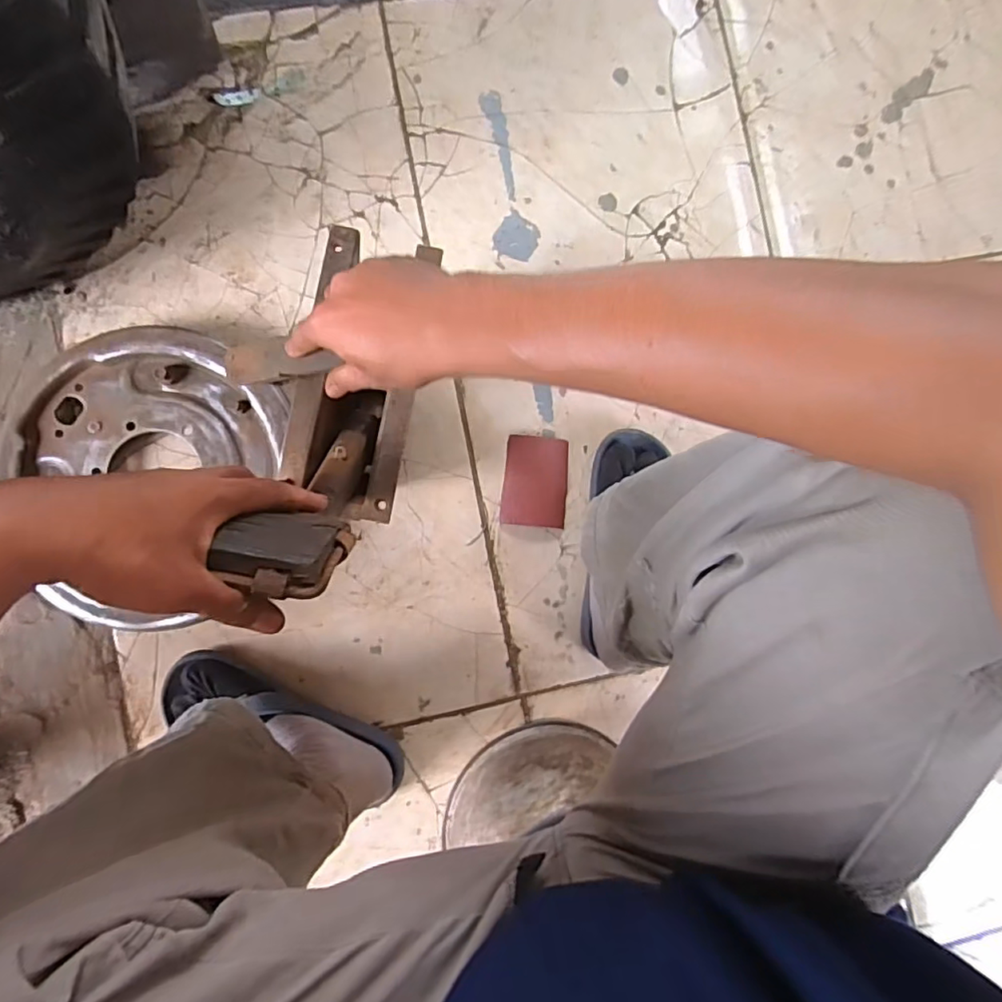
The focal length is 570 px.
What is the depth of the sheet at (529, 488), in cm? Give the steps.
Edge pixels: (534, 435), (534, 528)
Real size ≈ 10.4 cm
Size in pixels = 528 - 435 = 93 px
Distance from the camera = focal length · real size / size in pixels = 570 · 10.4 / 93 = 63.7 cm
